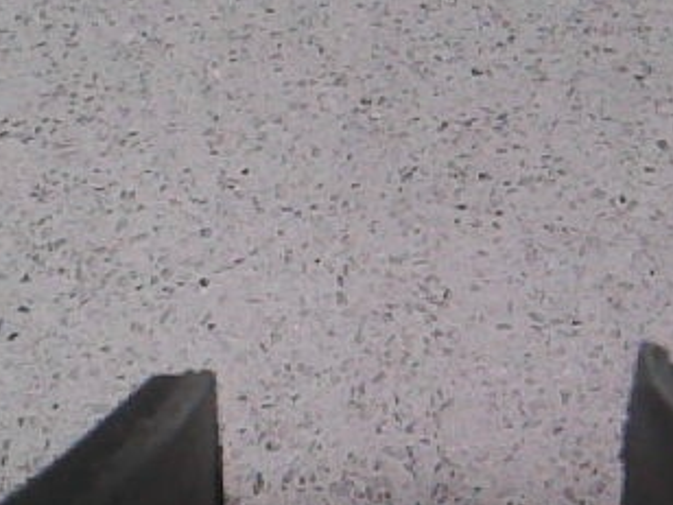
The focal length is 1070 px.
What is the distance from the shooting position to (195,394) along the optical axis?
0.373 ft

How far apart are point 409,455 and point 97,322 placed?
0.255ft

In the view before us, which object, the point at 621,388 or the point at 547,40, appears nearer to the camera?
the point at 621,388

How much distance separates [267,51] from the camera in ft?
0.948

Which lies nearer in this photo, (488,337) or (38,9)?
(488,337)

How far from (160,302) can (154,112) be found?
0.055m

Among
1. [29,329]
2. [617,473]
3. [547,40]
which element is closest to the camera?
[617,473]

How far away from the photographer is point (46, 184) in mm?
270

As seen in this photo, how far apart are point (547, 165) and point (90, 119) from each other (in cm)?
11.8

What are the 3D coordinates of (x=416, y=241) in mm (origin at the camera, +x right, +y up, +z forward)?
(19, 3, 260)

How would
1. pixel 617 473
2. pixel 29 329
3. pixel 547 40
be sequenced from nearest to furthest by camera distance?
pixel 617 473
pixel 29 329
pixel 547 40

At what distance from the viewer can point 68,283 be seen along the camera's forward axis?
0.257 m

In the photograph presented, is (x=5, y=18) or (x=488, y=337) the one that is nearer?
(x=488, y=337)

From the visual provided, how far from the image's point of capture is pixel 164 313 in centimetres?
25.2

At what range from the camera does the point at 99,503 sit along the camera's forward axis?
8.9cm

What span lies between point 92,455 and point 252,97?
0.193 meters

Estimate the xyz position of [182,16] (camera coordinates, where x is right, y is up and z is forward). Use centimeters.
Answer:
(-4.2, 6.5, 29.6)

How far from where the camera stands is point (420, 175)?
269mm

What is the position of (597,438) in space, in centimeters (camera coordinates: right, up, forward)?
(5.7, -4.1, 23.5)

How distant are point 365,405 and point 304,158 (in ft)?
0.221

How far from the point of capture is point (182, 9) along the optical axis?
29.7cm

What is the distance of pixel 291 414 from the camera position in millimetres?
239

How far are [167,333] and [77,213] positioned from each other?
40mm
